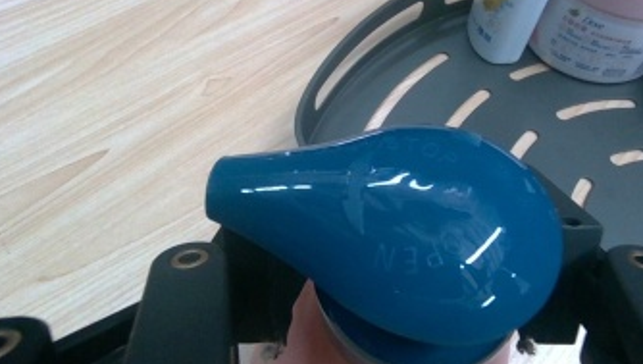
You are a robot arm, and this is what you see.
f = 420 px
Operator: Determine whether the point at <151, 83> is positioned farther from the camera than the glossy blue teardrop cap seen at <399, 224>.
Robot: Yep.
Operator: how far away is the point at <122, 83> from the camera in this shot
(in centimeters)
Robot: Approximately 27.3 cm.
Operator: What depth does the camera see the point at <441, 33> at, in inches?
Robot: Approximately 11.3 in.
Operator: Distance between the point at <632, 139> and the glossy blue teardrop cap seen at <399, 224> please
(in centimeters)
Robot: Approximately 24.8 cm.
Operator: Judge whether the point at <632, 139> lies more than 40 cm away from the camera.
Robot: Nope.
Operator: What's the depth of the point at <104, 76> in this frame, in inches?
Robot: Approximately 10.9 in.
